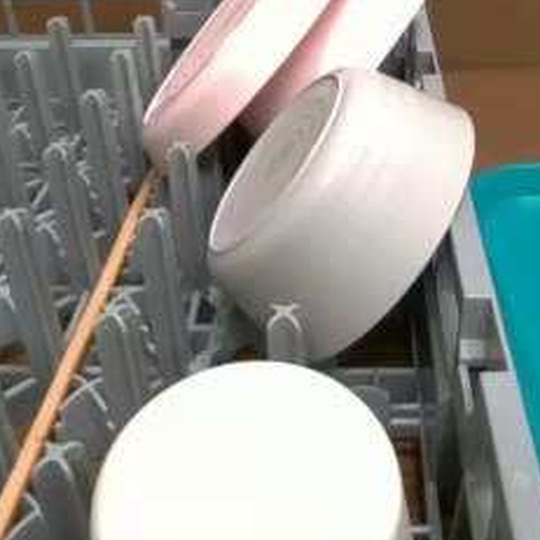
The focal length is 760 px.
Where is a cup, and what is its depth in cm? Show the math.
Position in the image: (248, 478)
Edges: (99, 476), (400, 476)
Size in pixels = 400 - 99 = 301 px
Real size ~ 5.5 cm
Distance from the camera = focal length * real size / size in pixels = 760 * 5.5 / 301 = 13.9 cm
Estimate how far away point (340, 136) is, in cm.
24.8
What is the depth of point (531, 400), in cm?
30.8
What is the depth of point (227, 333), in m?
0.321
